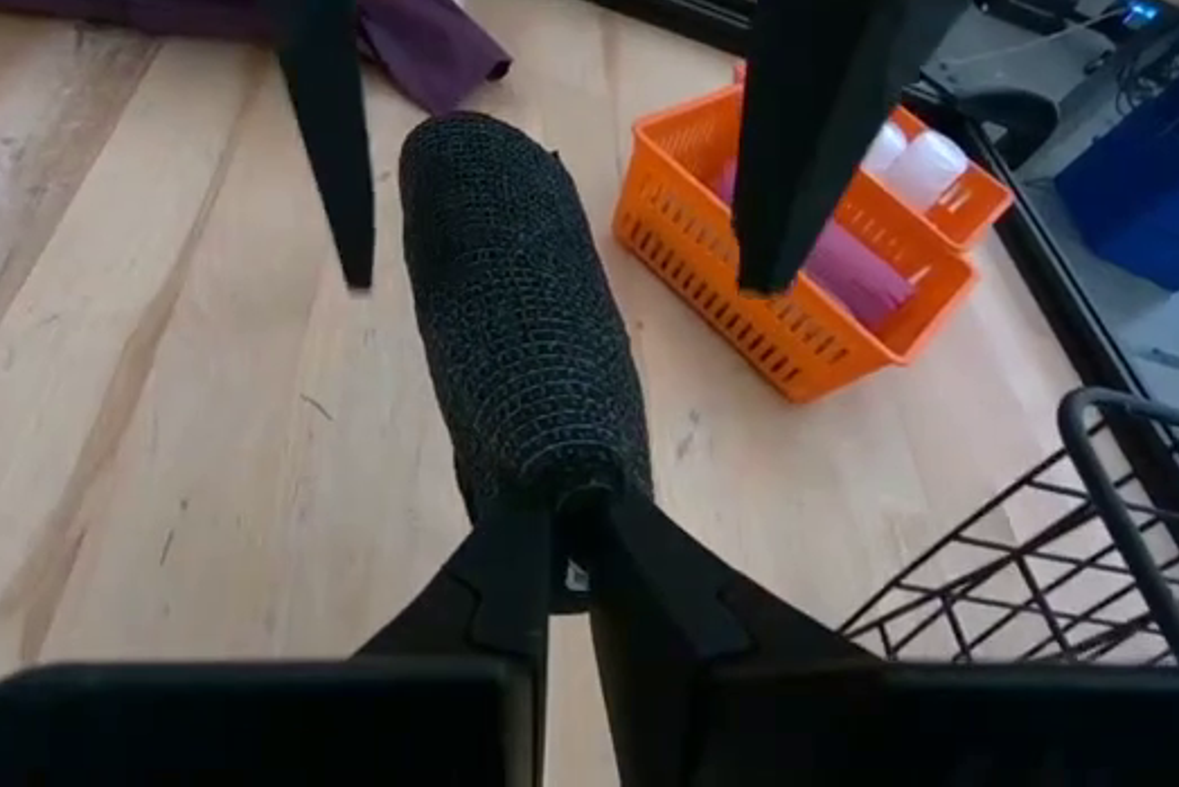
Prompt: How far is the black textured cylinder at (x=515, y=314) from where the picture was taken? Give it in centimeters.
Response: Roughly 11.5 centimeters from the viewpoint.

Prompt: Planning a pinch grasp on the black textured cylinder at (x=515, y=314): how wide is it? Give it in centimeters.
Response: Around 3.3 centimeters, I'd say.

